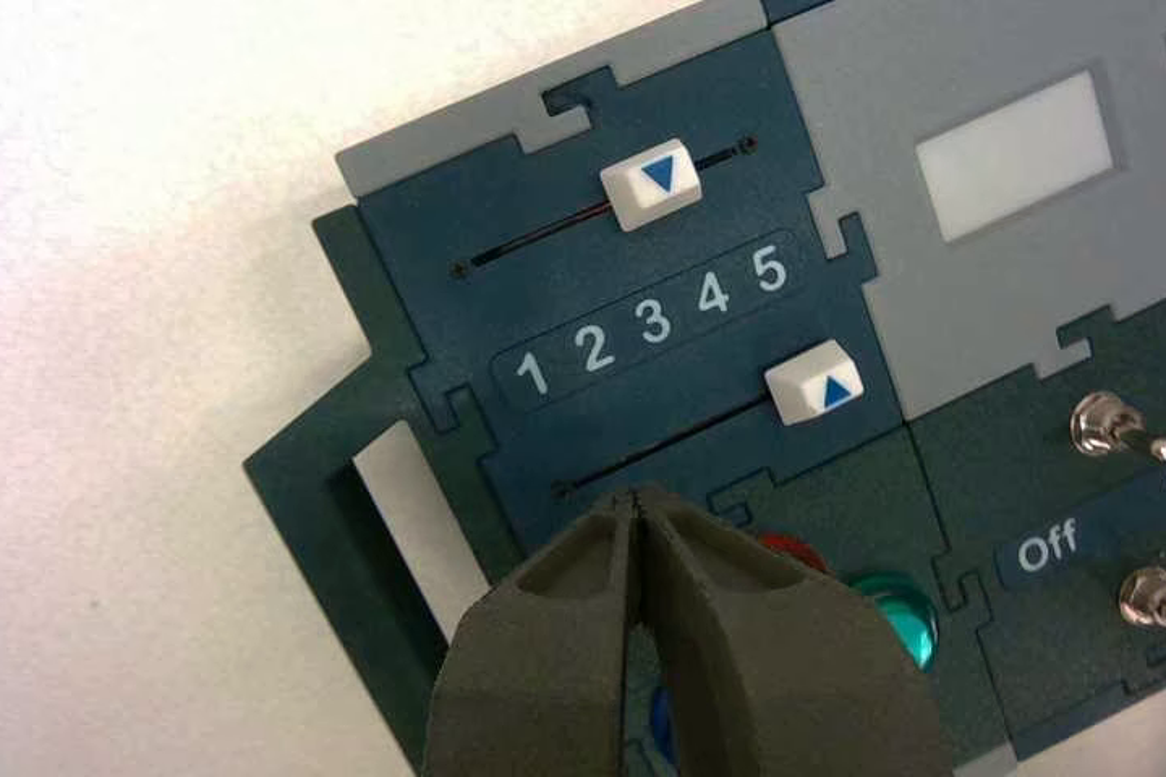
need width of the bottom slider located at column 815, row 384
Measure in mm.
19 millimetres
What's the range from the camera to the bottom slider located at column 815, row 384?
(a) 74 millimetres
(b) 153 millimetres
b
